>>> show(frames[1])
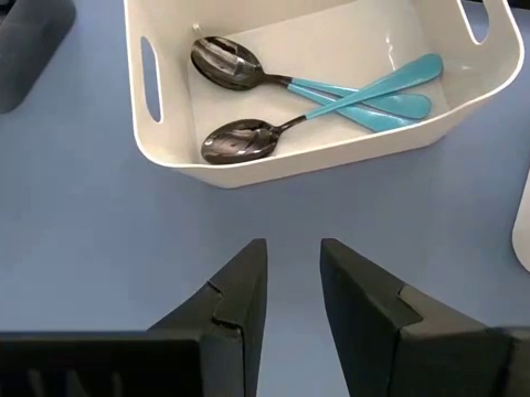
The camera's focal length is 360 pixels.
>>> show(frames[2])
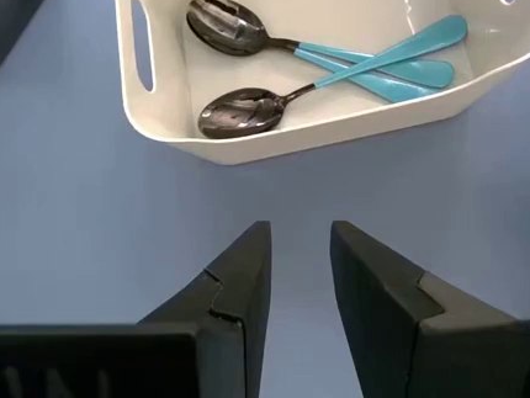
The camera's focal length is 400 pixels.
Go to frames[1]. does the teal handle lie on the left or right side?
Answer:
right
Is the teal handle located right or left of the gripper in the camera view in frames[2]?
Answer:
right
